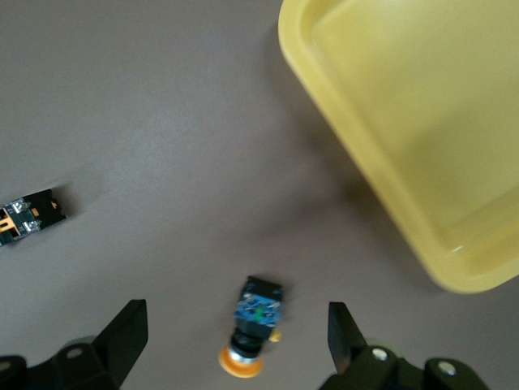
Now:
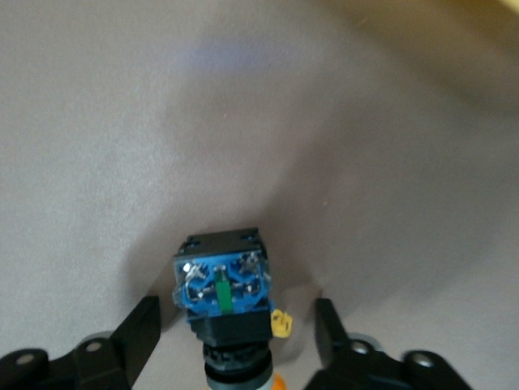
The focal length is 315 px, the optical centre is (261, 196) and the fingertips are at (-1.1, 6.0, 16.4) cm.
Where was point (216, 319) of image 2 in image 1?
[249, 321]
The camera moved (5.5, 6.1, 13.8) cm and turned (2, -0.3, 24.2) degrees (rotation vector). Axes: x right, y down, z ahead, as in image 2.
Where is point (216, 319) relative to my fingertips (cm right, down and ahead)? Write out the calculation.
Same point in image 1: (249, 321)
Lens distortion: small
Without the rotation = (249, 321) rotated by (-2, 0.3, -24.2) degrees = (306, 327)
Disparity in x = 306 - 216 = 90 px
Pixels from centre = 306 - 261 = 45 px
Depth = (focal length * move right - pixels from centre * move ahead) / disparity = (315 * 5.5 - 45 * 13.8) / 90 = (1732.5 - 621) / 90 = 1111.5 / 90 = 12.3 cm
Right of the camera = (x - centre x) * depth / focal length = (216 - 261) * 12.3 / 315 = -1.8 cm
Down from the camera = (y - centre y) * depth / focal length = (319 - 196) * 12.3 / 315 = 4.8 cm
Offset = (right, down, depth) - fingertips = (-1.8, 4.8, 12.3) - (-1.1, 6.0, 16.4) = (-0.7, -1.2, -4.1) cm
If I closed now, would that point be between the fingertips? maybe
